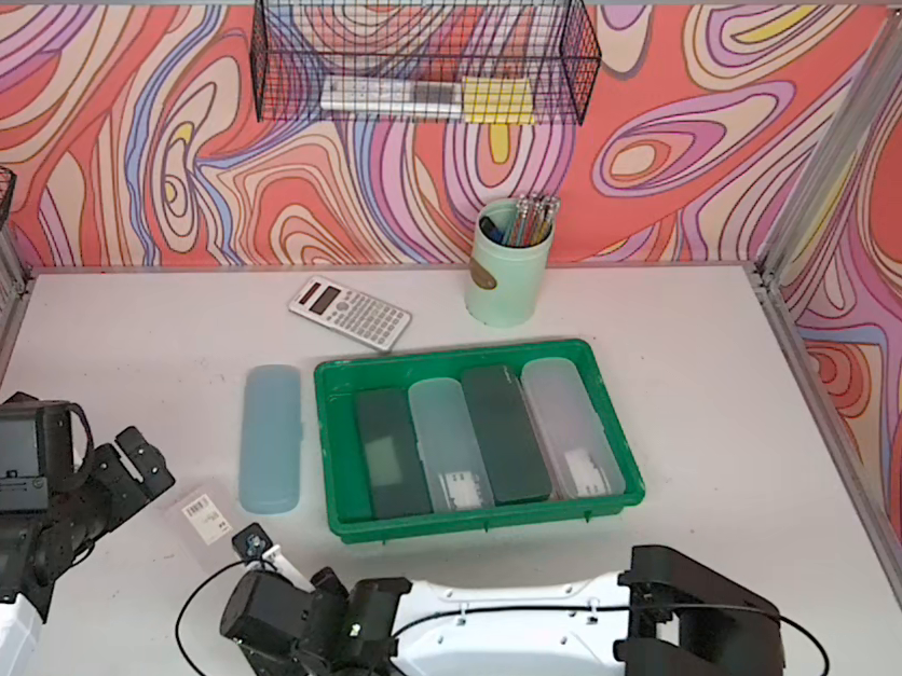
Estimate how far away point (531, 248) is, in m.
1.059
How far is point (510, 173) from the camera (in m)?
1.149
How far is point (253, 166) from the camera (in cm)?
113.2
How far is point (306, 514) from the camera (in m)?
0.986
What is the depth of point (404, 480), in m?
0.986
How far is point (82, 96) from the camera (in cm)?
104.5
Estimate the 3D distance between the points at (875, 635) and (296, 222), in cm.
92.2
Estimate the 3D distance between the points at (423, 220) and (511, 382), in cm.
31.3
